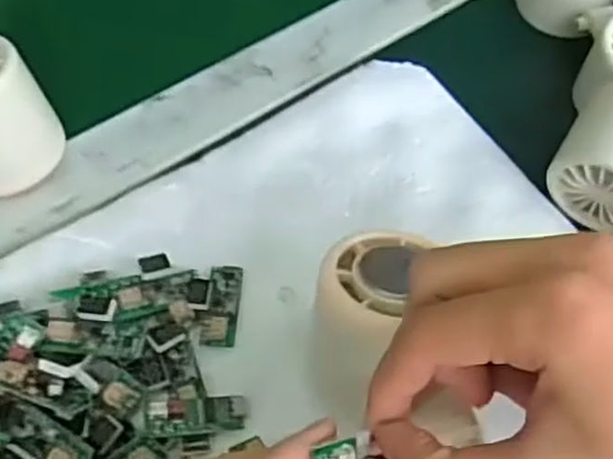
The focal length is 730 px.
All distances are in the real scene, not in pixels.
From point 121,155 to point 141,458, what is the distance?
163 mm

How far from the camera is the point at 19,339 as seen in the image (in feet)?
0.980

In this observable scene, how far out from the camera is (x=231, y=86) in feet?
1.311

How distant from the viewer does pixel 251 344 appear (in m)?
0.322

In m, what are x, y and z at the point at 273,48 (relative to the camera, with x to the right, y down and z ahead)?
(-0.016, -0.100, 0.416)

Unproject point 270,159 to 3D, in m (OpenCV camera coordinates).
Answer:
(-0.016, -0.034, 0.366)

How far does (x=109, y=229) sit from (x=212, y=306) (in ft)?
0.214

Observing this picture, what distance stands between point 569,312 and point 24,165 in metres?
0.270

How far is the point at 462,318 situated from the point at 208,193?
187 mm

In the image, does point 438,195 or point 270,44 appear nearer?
point 438,195

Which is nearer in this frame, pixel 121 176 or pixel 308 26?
pixel 121 176

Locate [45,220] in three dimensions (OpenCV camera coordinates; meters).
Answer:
(-0.120, -0.003, 0.366)

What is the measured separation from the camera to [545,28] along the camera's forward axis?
41.8 centimetres

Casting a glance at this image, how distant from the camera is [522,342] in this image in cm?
18.9

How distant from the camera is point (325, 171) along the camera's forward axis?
36.6 cm

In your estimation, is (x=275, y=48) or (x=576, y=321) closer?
(x=576, y=321)

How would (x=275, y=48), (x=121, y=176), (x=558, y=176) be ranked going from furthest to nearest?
(x=275, y=48), (x=121, y=176), (x=558, y=176)

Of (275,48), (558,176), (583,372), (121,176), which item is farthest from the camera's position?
(275,48)

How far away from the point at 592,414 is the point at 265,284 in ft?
0.589

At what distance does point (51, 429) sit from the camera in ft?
0.930

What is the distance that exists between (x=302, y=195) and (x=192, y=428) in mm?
123

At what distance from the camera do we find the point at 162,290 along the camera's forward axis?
32.3cm

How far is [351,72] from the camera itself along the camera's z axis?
0.393m
